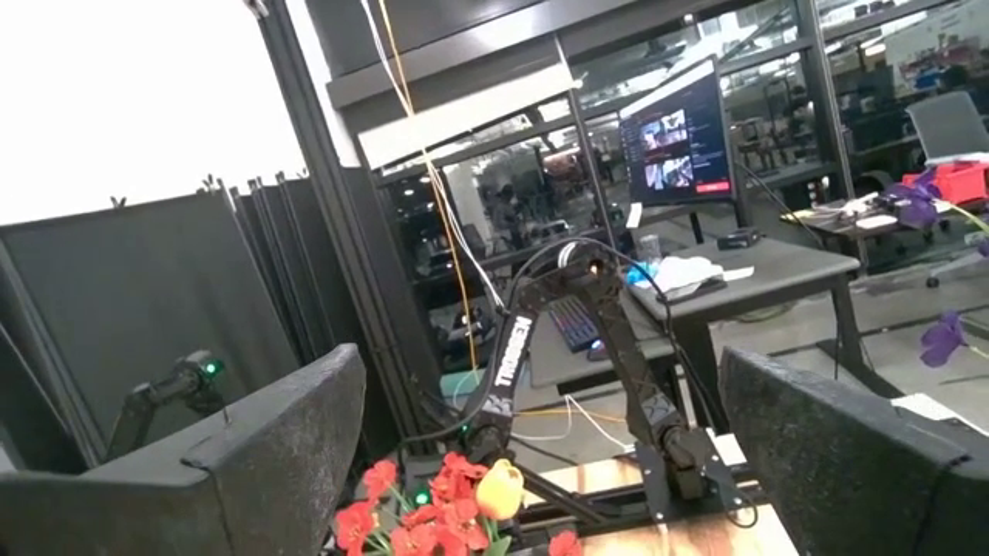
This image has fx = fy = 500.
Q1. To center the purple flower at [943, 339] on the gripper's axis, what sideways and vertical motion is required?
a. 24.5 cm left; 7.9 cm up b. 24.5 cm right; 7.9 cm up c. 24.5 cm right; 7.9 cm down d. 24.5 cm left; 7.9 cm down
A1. c

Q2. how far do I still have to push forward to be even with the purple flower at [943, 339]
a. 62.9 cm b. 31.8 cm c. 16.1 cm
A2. c

